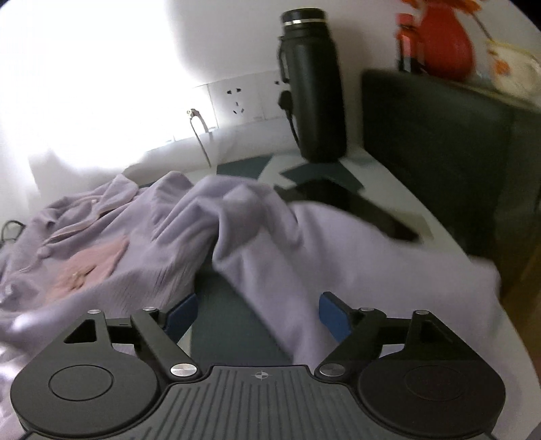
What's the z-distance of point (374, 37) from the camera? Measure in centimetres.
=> 31.9 cm
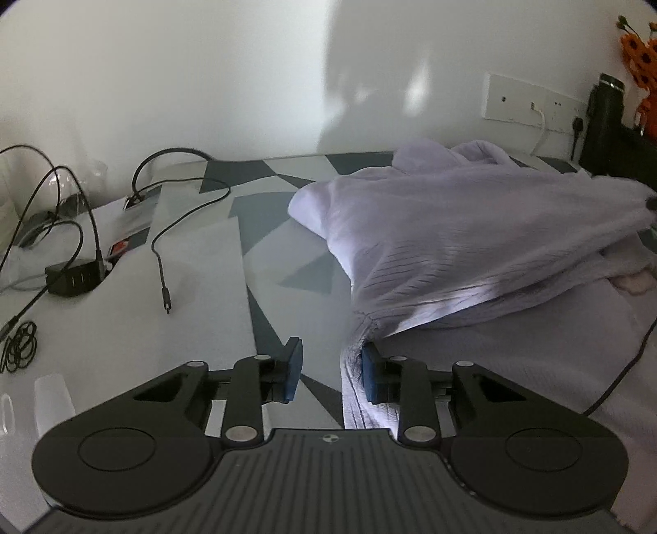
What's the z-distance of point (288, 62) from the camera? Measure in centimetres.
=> 34.1 cm
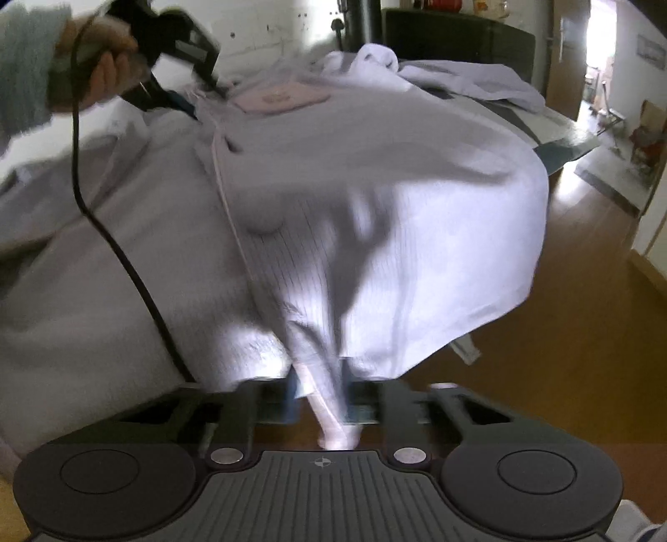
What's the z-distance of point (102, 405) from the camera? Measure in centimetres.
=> 11.7 cm
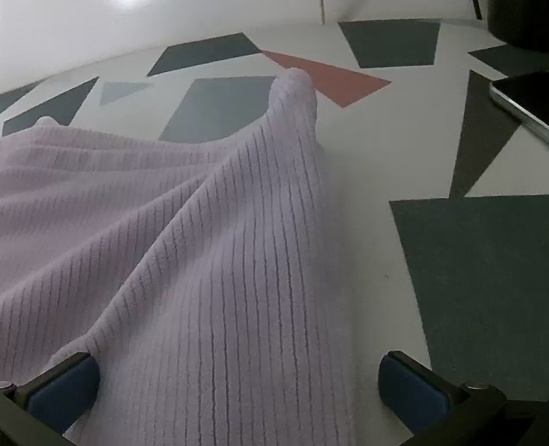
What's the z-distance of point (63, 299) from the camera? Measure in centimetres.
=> 14.8 cm
